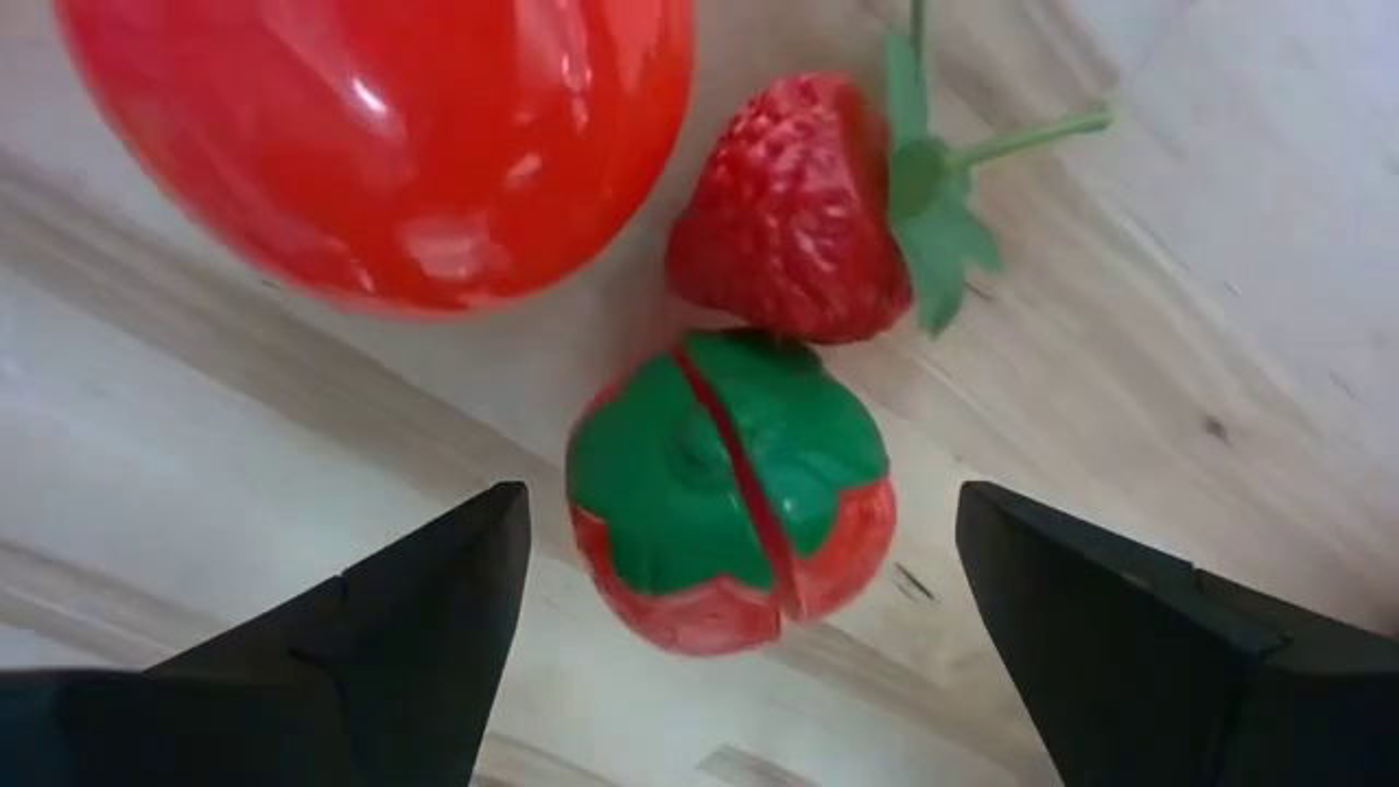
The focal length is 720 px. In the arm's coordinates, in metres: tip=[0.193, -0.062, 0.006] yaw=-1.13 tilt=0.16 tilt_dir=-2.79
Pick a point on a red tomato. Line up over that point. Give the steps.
Red tomato: pixel (735, 525)
Going straight down, the gripper lands at: (764, 512)
Gap right in the picture ≈ -0.005 m
Gap up in the picture ≈ 0.015 m
Picture right, in the arm's axes = (cos(yaw), sin(yaw)) = (cos(-1.13), sin(-1.13)) = (0.427, -0.904)
Picture up, in the arm's axes = (-sin(yaw), cos(yaw)) = (0.904, 0.427)
Move = gap right * picture right + gap up * picture up = -0.005 * (0.427, -0.904) + 0.015 * (0.904, 0.427) = (0.011, 0.011) m
Goal = tip + move = (0.193, -0.062) + (0.011, 0.011) = (0.204, -0.051) m
Length of the move = sqrt(0.011^2 + 0.011^2) = 0.016 m
Already lined up (within 0.02 m)? 0.016 < 0.02, so yes
